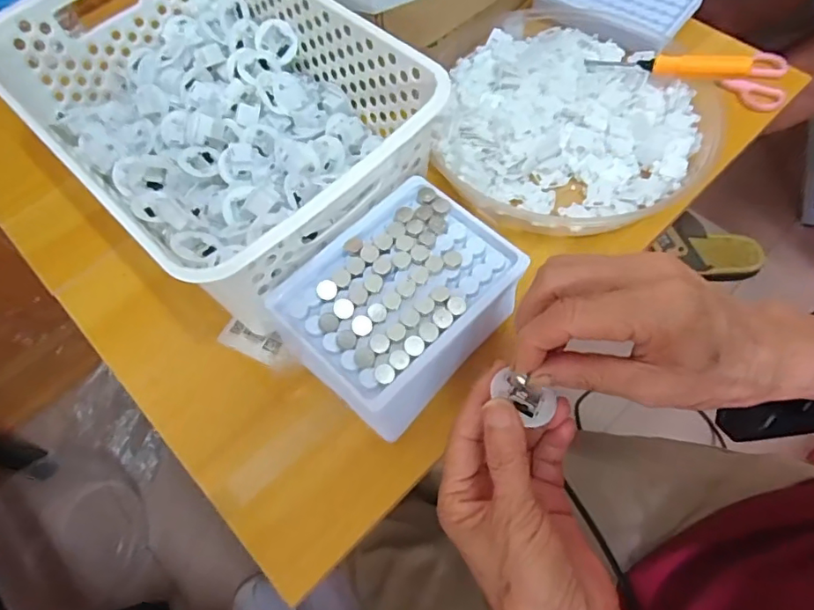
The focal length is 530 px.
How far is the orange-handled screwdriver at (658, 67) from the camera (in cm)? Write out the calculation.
Opposite edges: (584, 65), (752, 67)
Real size across the line of sight ≈ 13.7 cm
Size in pixels = √((752 - 584)² + (67 - 65)²) = 168 px
Distance from the camera = focal length · real size / size in pixels = 530 · 13.7 / 168 = 43.2 cm
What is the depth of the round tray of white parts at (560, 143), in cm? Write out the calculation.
Opposite edges: (437, 130), (723, 130)
Real size across the line of sight ≈ 23.7 cm
Size in pixels = 723 - 437 = 286 px
Distance from the camera = focal length · real size / size in pixels = 530 · 23.7 / 286 = 43.9 cm
